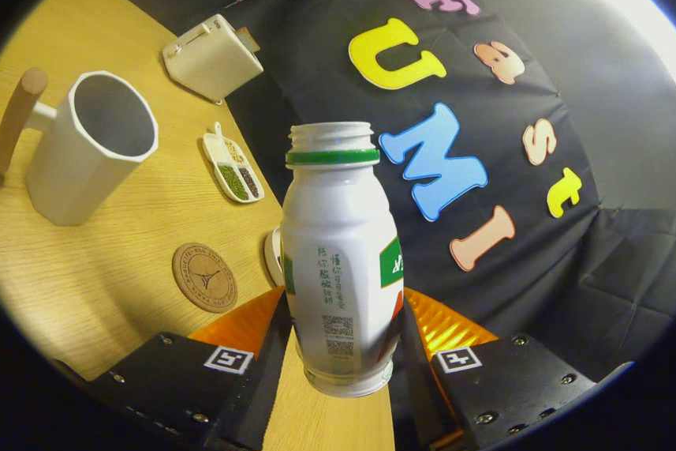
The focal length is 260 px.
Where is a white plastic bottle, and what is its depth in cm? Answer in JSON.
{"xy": [341, 264], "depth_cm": 8.7}
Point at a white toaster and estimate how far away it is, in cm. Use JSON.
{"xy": [212, 58], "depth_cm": 43.1}
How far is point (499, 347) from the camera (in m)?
0.060
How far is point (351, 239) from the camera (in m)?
0.086
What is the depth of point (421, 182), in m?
0.773
